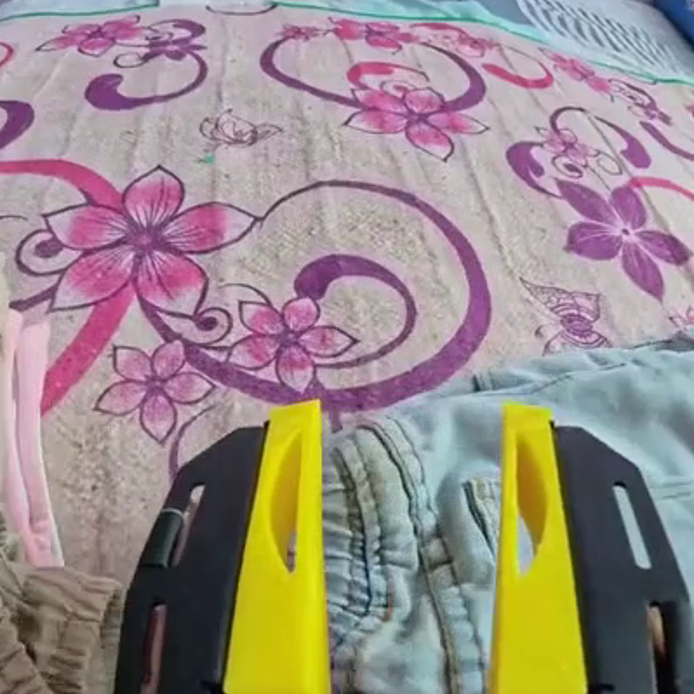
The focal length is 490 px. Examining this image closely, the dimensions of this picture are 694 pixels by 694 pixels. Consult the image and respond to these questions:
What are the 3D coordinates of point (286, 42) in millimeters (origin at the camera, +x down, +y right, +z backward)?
(-353, -79, -514)

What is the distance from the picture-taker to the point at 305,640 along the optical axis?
0.213 feet

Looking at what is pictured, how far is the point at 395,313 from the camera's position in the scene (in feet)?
1.010

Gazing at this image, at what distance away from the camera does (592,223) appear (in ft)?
1.314

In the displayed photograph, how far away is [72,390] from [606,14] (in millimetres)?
1291

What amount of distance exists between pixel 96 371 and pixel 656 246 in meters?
0.468

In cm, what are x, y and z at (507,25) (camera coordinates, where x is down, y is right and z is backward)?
(-53.1, 23.8, -67.7)

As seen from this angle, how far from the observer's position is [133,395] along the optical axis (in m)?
0.253

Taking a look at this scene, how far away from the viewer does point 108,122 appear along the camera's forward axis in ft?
1.272

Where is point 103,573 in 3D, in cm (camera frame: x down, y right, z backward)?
(10.1, -11.8, -20.0)

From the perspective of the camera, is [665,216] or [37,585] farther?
[665,216]

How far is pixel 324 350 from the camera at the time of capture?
0.934ft

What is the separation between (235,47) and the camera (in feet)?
1.613

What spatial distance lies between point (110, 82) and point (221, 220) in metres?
0.253

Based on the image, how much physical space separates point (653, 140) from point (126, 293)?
635 mm

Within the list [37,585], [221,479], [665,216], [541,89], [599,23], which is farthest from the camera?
[599,23]

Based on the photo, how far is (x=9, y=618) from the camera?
123 millimetres

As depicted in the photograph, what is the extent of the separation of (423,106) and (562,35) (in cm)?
52.6

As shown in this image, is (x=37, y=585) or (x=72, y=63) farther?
(x=72, y=63)

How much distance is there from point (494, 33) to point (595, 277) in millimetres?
489

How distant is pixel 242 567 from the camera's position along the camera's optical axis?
78mm

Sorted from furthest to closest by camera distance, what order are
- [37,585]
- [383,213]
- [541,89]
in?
[541,89] → [383,213] → [37,585]

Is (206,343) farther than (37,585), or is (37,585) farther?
(206,343)
